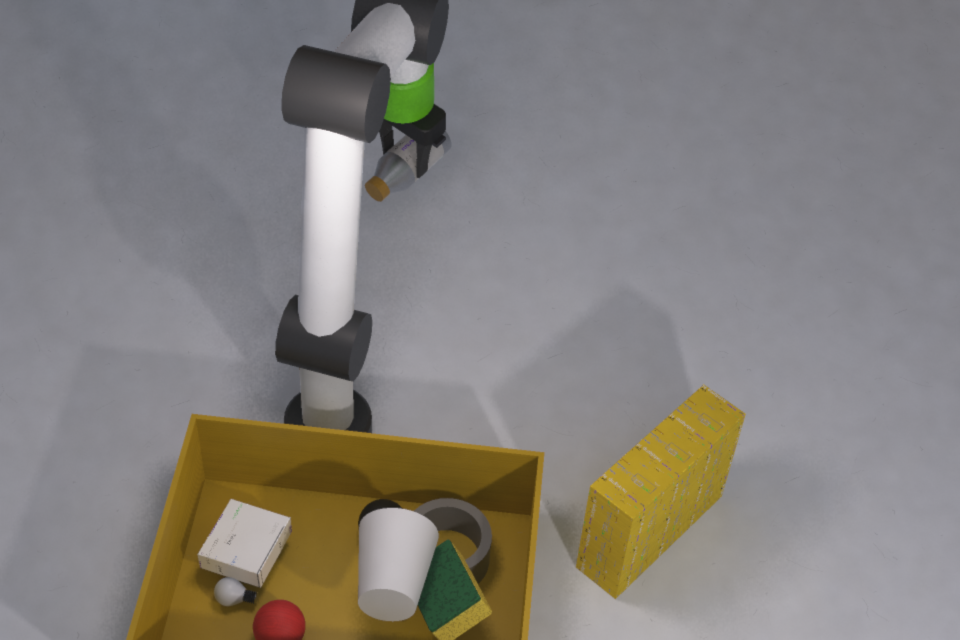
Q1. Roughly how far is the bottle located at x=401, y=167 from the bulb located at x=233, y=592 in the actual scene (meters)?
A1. 0.55 meters

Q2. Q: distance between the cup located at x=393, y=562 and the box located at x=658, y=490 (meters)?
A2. 0.29 meters

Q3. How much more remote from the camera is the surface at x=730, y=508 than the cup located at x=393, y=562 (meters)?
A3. 0.24 meters

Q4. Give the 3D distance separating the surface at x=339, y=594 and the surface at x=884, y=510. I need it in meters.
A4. 0.66 meters

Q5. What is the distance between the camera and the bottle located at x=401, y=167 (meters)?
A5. 1.84 meters

